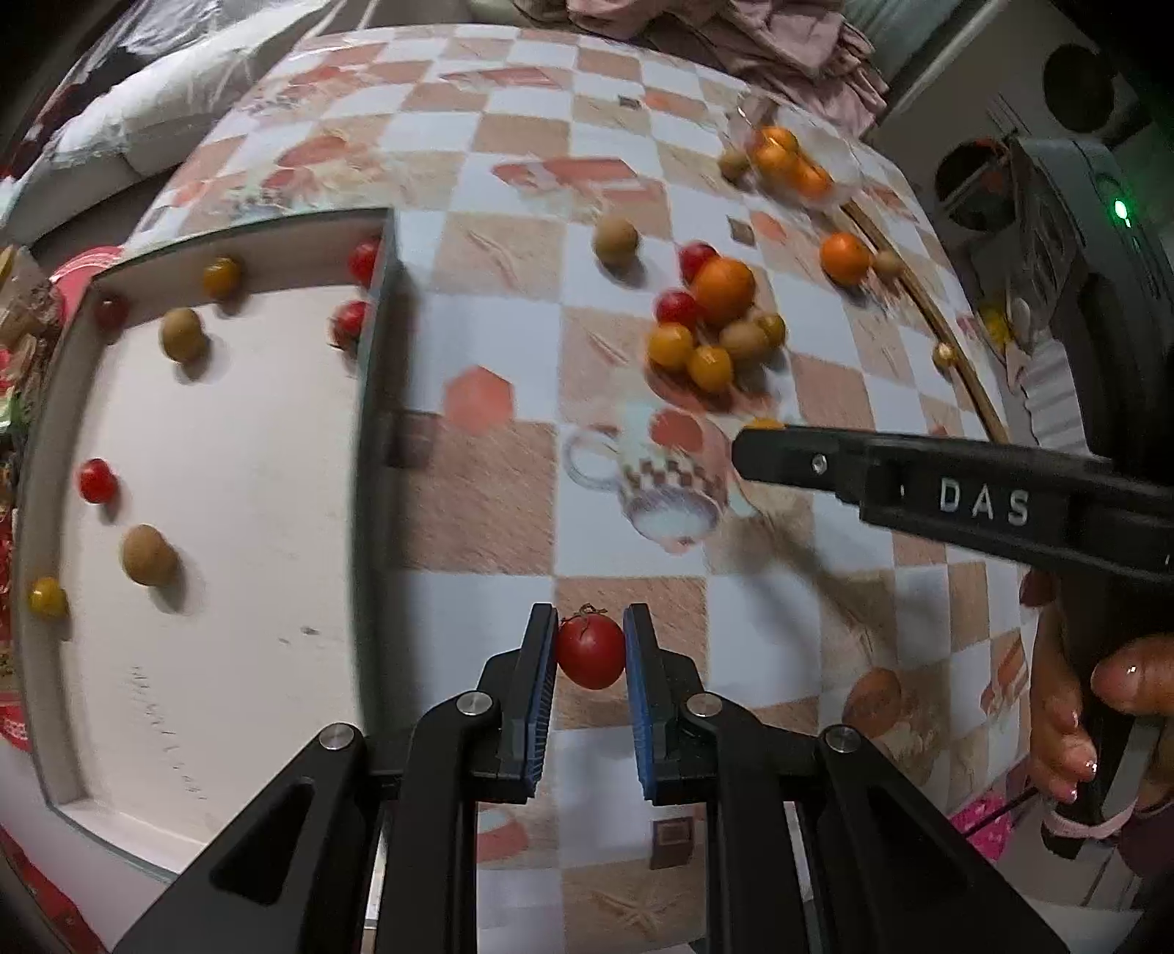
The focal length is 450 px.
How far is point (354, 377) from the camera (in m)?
0.17
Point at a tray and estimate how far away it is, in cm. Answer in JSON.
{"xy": [238, 472], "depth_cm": 14.6}
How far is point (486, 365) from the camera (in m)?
0.19
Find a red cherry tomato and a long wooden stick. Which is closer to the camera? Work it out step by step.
Red cherry tomato: at (588, 643), depth ≈ 11.2 cm
Long wooden stick: at (907, 276), depth ≈ 29.2 cm
Comparison: 11.2 < 29.2
Closer: red cherry tomato
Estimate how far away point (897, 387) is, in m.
0.26
